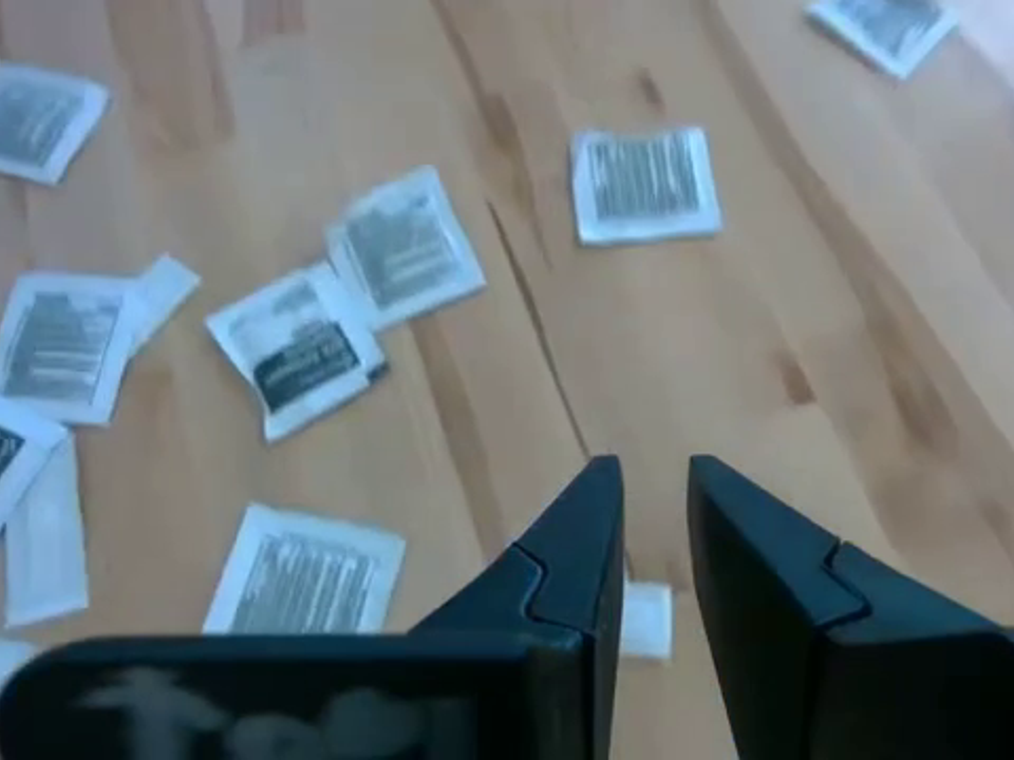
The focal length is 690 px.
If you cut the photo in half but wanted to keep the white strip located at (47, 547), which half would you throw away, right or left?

Right.

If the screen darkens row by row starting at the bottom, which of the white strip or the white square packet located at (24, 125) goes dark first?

The white strip.

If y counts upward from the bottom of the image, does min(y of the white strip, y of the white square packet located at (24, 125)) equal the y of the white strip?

Yes.

